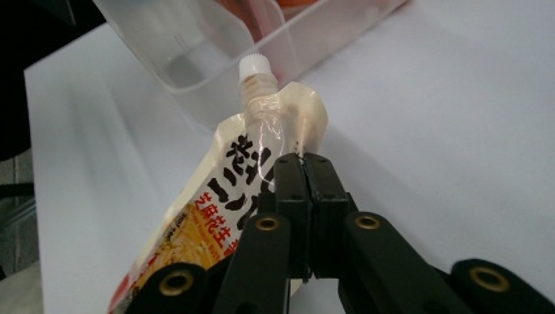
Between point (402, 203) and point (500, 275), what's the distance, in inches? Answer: roughly 3.9 inches
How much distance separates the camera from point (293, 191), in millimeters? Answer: Point (293, 191) sits about 82 millimeters away.
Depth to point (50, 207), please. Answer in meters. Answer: 0.216 meters from the camera.
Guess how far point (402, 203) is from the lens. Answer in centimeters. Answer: Around 15.1 centimeters.
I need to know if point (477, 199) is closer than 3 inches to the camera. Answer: Nope.
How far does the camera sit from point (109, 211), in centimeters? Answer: That's 19.9 centimeters.
